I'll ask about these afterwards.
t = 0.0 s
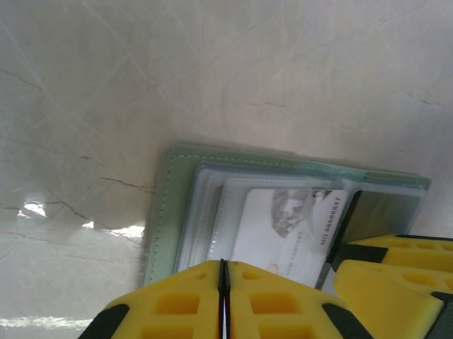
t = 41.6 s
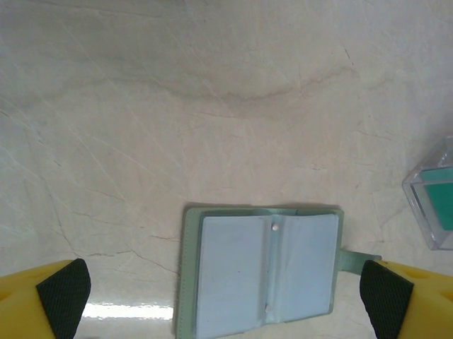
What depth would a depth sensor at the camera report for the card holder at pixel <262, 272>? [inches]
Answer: 9.0 in
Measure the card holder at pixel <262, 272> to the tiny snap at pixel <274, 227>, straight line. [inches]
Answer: 1.5 in
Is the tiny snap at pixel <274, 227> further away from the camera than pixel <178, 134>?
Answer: yes
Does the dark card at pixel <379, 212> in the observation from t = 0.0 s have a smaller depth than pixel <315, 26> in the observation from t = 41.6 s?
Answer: yes
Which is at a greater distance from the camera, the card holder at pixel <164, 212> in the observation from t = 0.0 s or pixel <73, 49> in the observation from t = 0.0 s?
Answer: the card holder at pixel <164, 212> in the observation from t = 0.0 s
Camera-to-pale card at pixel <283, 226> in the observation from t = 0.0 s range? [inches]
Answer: 4.8 in
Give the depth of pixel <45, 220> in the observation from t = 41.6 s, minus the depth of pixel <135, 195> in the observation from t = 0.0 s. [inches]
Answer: 2.8 in
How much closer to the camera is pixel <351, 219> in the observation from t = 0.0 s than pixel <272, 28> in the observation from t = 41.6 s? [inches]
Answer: 3.7 in
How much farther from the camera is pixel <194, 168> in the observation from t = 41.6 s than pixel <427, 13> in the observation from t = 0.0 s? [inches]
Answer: 3.5 in
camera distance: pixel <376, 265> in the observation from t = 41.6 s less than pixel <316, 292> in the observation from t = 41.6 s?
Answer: yes
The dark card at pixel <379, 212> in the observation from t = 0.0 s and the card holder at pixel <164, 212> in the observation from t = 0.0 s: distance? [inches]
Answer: 4.4 in
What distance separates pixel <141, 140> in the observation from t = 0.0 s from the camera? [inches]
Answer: 3.7 in
